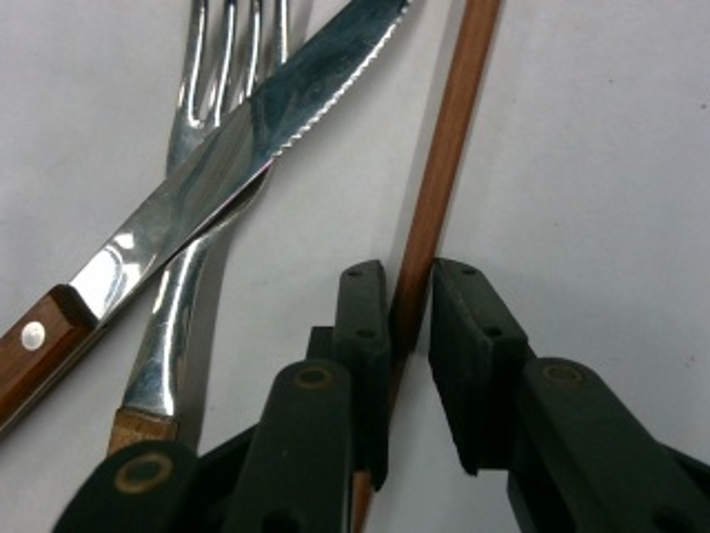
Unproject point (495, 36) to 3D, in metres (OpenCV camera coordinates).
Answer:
(0.031, -0.051, 0.105)

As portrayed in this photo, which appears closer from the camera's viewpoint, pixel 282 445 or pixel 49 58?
pixel 282 445

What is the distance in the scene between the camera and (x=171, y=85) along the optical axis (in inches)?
4.31

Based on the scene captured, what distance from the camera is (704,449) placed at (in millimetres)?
109

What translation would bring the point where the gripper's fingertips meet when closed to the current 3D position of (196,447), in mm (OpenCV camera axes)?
(-50, 35, 1)

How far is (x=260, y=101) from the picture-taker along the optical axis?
4.05 inches

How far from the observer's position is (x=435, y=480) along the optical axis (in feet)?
0.37

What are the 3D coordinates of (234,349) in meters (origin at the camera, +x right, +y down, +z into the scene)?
(-0.028, 0.019, 0.113)

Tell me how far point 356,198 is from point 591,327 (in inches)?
2.41

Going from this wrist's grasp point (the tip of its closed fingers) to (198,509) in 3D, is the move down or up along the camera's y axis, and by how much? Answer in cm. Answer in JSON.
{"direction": "down", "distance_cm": 2.1}

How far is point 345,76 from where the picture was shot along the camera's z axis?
101 millimetres

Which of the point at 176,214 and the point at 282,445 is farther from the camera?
the point at 176,214

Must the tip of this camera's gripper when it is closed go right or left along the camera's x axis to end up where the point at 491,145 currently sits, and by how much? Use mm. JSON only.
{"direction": "right", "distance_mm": 18}

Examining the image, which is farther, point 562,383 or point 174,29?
point 174,29

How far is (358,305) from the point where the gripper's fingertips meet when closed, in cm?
3.5

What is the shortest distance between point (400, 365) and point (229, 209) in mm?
49

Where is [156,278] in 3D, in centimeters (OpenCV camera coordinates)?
(-4.5, 0.3, 10.9)

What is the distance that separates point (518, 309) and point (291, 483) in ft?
0.24

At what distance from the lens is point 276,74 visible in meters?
0.10

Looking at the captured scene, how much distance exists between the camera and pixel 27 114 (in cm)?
11.2

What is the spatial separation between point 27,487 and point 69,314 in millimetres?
50

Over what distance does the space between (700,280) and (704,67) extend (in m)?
0.05

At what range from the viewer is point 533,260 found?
10.8 centimetres

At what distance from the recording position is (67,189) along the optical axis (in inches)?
4.43
